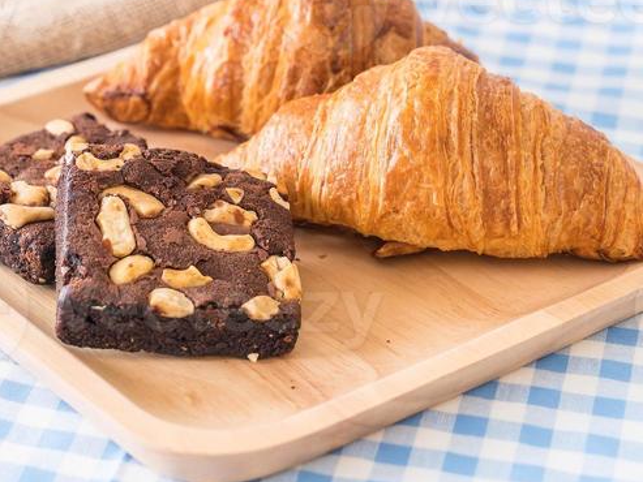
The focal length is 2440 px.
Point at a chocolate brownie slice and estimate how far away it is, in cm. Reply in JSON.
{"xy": [174, 257], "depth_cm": 75.4}
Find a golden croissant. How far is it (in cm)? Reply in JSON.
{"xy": [266, 48], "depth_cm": 85.0}
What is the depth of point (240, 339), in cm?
74.7
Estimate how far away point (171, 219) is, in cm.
76.9
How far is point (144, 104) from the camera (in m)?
0.875
